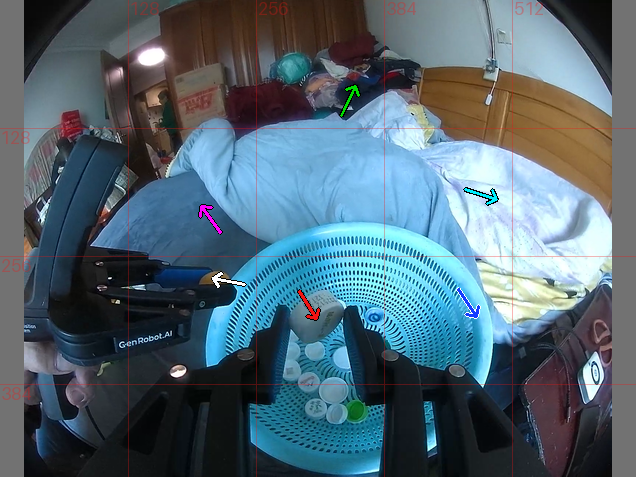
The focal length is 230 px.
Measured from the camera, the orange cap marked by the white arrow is 18 centimetres away.
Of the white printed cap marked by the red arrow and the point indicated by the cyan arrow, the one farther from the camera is the point indicated by the cyan arrow.
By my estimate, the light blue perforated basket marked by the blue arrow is 22 centimetres from the camera.
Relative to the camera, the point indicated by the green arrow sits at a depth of 116 centimetres.
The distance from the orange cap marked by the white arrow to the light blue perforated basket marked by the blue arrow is 30 centimetres.
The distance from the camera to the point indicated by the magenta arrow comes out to 78 centimetres.
